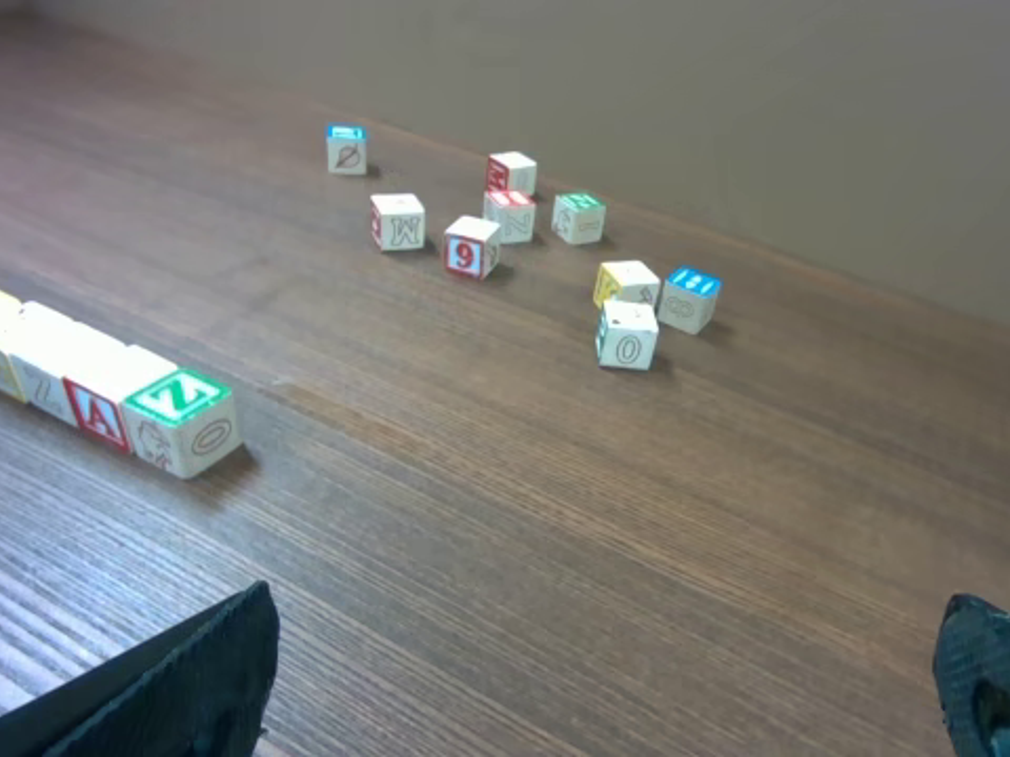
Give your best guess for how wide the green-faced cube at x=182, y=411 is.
44 mm
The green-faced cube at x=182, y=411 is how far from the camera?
273 mm
